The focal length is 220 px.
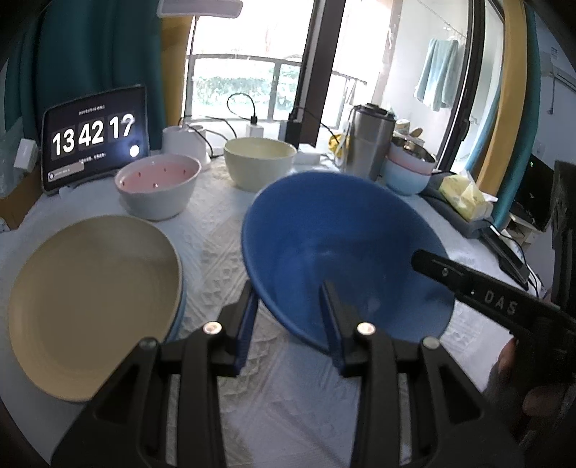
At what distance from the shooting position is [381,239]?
203mm

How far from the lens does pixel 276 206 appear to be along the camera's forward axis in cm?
17.6

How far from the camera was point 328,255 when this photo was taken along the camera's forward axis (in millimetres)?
203

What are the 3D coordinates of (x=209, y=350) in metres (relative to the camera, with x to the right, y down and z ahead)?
(-0.028, 0.043, 0.069)

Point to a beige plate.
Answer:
[90,295]

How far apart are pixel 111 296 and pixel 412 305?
10.46 inches

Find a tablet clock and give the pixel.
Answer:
(94, 137)

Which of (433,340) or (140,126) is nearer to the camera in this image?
(433,340)

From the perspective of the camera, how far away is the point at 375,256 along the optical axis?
0.664ft

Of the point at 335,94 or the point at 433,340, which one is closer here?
the point at 433,340

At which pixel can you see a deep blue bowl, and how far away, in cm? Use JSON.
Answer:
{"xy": [342, 245], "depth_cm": 21.0}

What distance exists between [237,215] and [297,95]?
470mm

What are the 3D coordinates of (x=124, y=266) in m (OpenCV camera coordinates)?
(-0.161, 0.034, 0.173)

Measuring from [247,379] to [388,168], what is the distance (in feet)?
1.434

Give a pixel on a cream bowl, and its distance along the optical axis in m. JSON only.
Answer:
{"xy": [259, 166], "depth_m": 0.299}

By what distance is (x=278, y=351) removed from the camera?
0.517 feet

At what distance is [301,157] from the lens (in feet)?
1.524

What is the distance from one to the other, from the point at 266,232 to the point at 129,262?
14.4 centimetres

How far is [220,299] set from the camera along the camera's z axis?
18.7 centimetres

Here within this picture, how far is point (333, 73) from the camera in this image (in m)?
1.773
